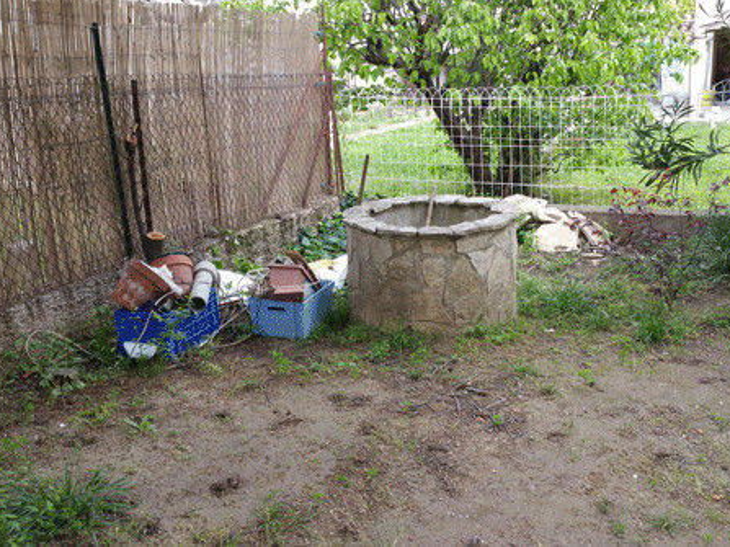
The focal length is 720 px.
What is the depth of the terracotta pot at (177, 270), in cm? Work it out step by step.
Edge pixels: (154, 259), (189, 291)
Physical span ≈ 34.3 cm
Span in the image = √((189 - 154)² + (291 - 259)²) = 47 px
Depth = focal length · physical span / span in the image = 720 · 34.3 / 47 = 525.4 cm
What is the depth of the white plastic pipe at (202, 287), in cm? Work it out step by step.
Edge pixels: (208, 261), (198, 309)
Physical span ≈ 35.8 cm
Span in the image = √((208 - 198)² + (309 - 261)²) = 49 px
Depth = focal length · physical span / span in the image = 720 · 35.8 / 49 = 526.0 cm
